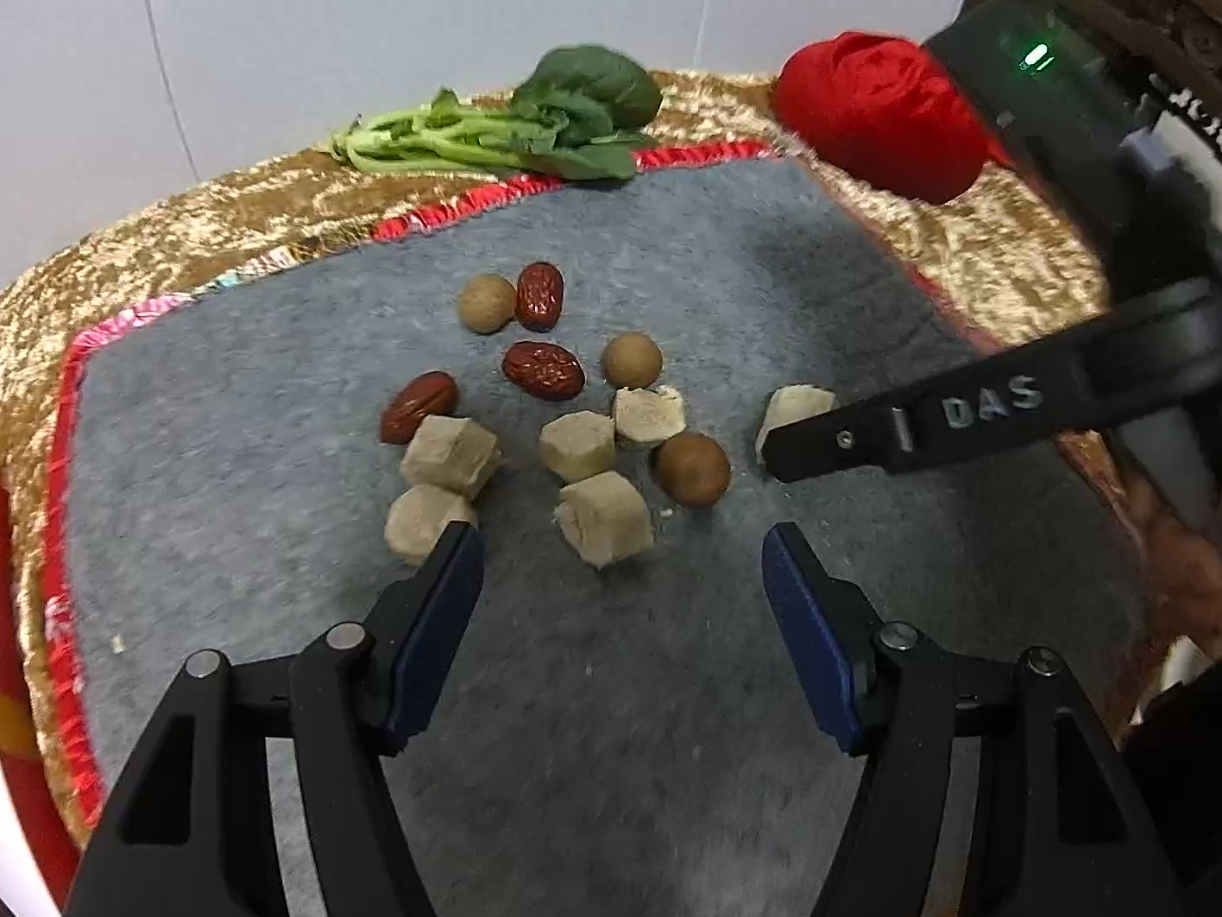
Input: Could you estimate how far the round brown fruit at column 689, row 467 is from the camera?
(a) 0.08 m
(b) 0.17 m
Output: b
